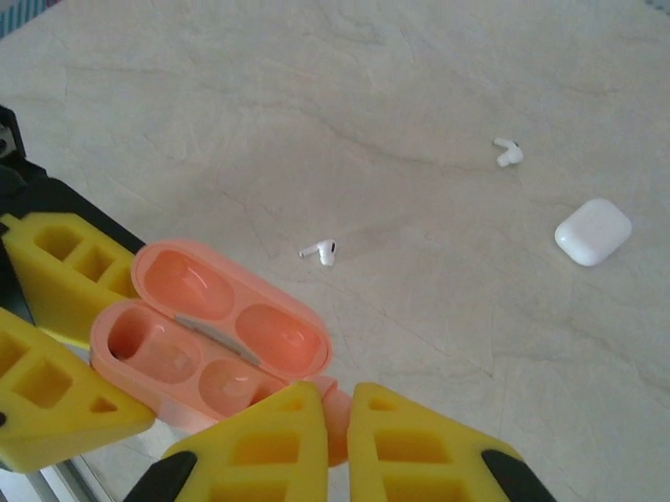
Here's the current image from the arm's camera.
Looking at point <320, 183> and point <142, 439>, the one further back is point <320, 183>.
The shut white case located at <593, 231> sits 34.4 cm from the camera.
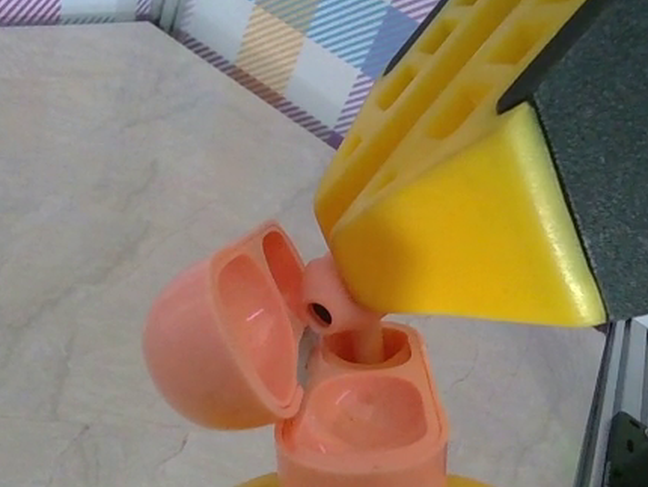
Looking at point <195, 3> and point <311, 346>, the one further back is point <195, 3>.
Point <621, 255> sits 7.6 cm from the camera.
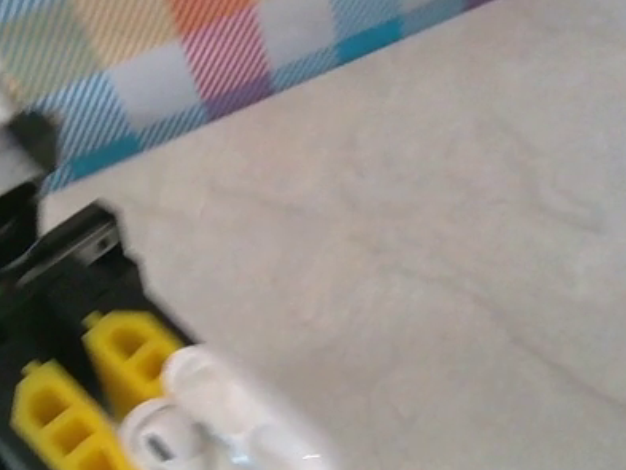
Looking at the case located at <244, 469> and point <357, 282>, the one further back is point <357, 282>.
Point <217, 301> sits 53.4 cm from the camera.
